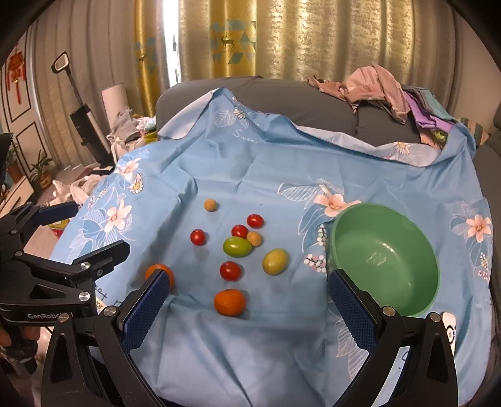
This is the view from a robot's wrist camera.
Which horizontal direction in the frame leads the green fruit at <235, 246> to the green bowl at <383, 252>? right
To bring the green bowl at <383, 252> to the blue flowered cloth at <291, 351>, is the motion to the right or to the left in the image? left
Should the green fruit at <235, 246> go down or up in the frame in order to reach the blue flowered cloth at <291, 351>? down
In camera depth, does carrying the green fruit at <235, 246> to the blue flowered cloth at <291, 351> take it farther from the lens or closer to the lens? closer
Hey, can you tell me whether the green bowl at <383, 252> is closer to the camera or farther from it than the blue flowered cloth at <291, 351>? farther
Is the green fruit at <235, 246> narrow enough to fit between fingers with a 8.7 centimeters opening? yes
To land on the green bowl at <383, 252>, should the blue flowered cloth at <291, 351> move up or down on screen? up
